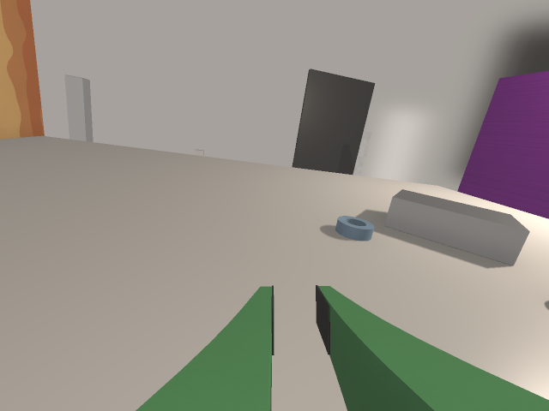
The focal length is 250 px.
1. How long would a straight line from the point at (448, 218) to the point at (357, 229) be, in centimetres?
16.4
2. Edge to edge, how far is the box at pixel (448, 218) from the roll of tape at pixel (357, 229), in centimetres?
6.9
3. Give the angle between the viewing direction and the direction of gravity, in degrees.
73
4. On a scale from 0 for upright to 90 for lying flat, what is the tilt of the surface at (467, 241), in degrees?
0
